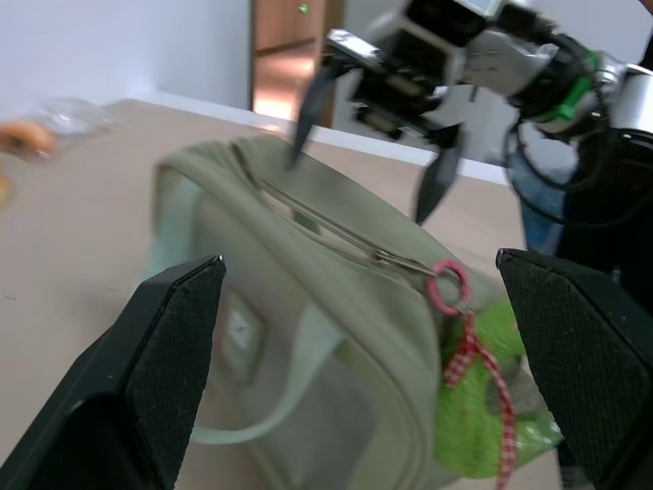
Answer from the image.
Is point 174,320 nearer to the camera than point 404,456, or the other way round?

point 174,320

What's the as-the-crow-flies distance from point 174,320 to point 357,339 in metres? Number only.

0.108

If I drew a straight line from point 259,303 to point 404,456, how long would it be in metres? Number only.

0.098

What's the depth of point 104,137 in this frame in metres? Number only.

0.662

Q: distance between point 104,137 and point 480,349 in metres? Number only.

0.691

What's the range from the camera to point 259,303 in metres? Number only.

0.209

